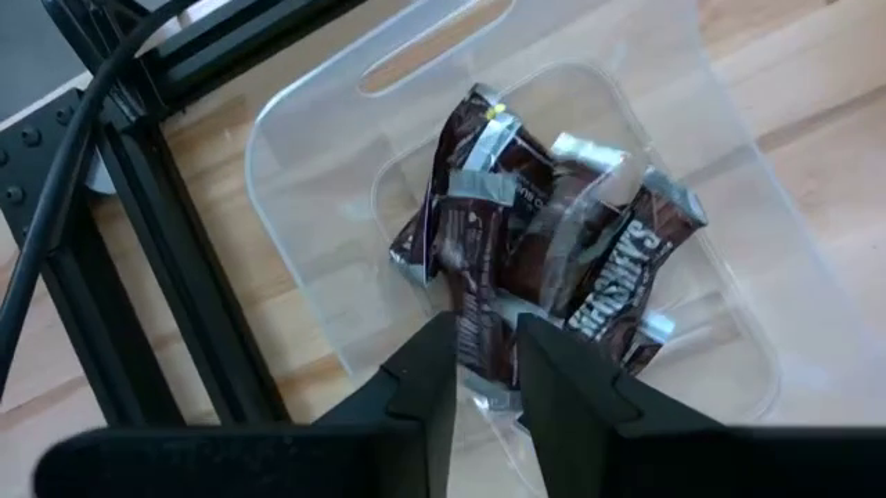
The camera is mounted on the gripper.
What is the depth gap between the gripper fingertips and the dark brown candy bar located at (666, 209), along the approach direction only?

2.9in

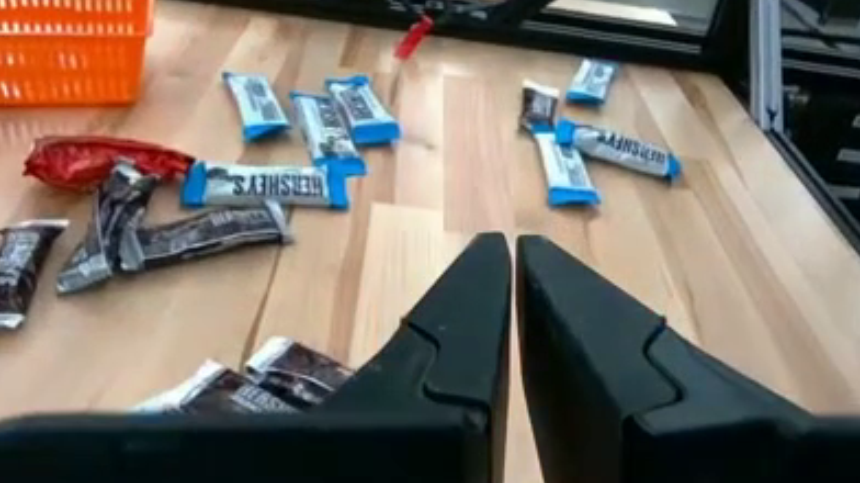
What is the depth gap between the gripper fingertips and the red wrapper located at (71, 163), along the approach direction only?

10.3in

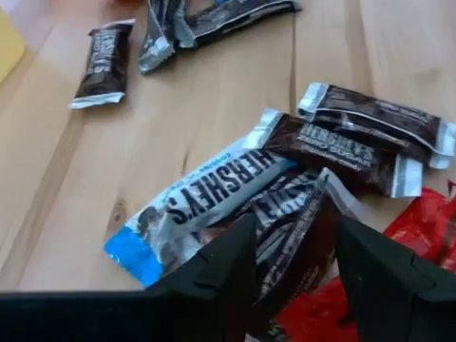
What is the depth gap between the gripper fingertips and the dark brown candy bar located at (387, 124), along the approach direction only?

2.0in

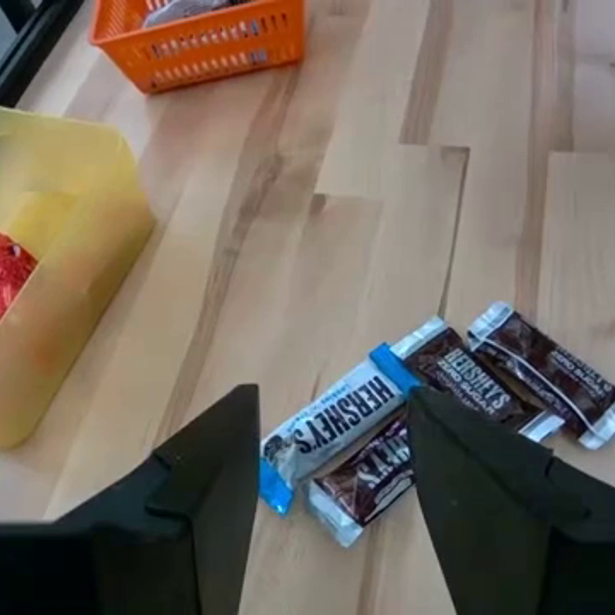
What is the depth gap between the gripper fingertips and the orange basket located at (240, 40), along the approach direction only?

12.7in

